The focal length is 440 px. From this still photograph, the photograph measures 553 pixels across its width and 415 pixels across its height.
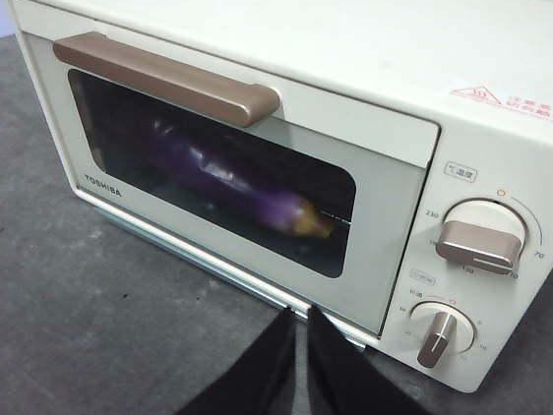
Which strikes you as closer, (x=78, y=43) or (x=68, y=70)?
(x=78, y=43)

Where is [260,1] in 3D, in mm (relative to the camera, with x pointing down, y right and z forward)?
(-130, -10, 283)

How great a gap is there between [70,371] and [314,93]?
250 millimetres

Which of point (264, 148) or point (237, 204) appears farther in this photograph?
point (237, 204)

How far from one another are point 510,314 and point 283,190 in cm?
13.9

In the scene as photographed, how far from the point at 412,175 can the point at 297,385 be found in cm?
17.6

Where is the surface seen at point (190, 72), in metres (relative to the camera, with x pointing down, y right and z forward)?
(-0.070, -0.044, 0.232)

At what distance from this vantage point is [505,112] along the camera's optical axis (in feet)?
0.593

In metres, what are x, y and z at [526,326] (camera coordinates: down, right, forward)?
(0.095, 0.199, 0.343)

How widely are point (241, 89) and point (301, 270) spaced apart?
0.134 meters

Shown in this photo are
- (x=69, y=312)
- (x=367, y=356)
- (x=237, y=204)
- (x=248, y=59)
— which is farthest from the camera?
(x=69, y=312)

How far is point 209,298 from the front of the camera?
35.8cm

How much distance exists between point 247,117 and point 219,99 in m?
0.016

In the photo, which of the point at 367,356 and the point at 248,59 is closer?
the point at 248,59

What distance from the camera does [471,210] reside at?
7.74 inches

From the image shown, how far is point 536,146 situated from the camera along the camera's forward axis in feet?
0.552

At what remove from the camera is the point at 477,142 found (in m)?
0.180

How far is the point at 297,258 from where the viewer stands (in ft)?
0.969

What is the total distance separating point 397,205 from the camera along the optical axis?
222 mm

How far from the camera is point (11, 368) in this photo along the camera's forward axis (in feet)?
1.022

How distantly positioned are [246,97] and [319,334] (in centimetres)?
14.2

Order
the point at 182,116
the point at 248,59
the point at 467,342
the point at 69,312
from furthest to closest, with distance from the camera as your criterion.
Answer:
the point at 69,312, the point at 182,116, the point at 467,342, the point at 248,59

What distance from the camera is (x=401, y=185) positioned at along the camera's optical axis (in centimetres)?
21.4
